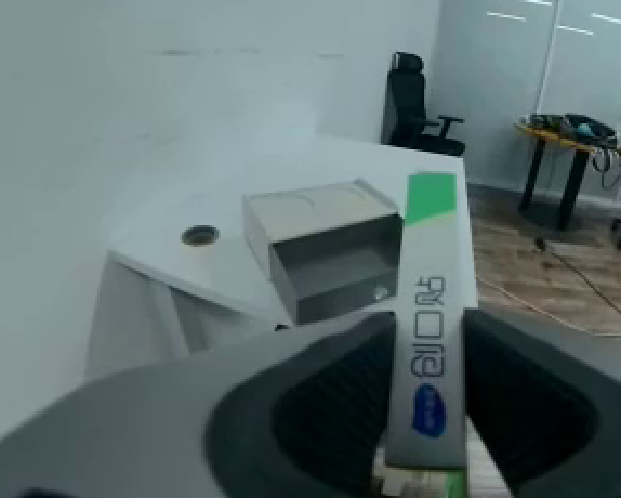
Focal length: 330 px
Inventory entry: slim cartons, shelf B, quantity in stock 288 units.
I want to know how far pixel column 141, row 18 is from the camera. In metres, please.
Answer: 0.4
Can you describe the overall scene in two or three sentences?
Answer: A gripper holds a slim white carton with a green end and dark lettering above a white table in an office-like room. On the table sits a box with an open drawer, near a round hole in the tabletop. An office chair and a small table with cables on it stand in the background.
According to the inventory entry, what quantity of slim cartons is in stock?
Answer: 288 units
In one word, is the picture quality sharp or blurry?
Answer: Blurry
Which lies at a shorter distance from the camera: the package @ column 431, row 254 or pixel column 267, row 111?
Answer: package @ column 431, row 254
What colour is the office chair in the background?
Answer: Black
